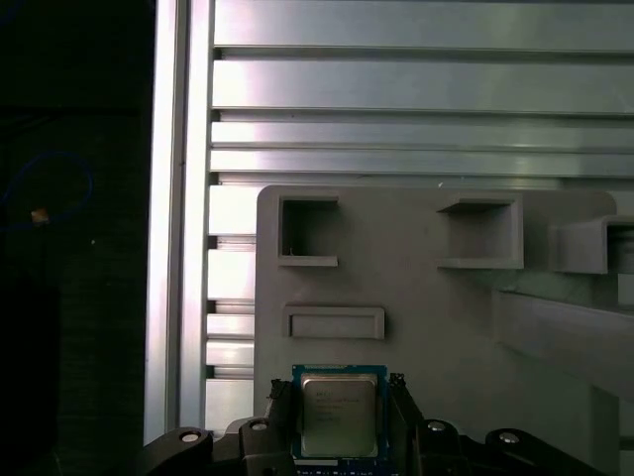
I'm wondering how far the surface at x=490, y=215 is from the surface at x=99, y=152. Use centimeters. 119 cm.
I'm wondering how far the surface at x=103, y=163 is from the cpu @ x=338, y=415. Use centimeters. 120 cm.
I'm wondering how far the grey holder tray @ x=436, y=327 is from the surface at x=282, y=302. Use centimeters. 9 cm.
I'm wondering how far the surface at x=79, y=250 is from the surface at x=17, y=199. Use centimeters. 24 cm.
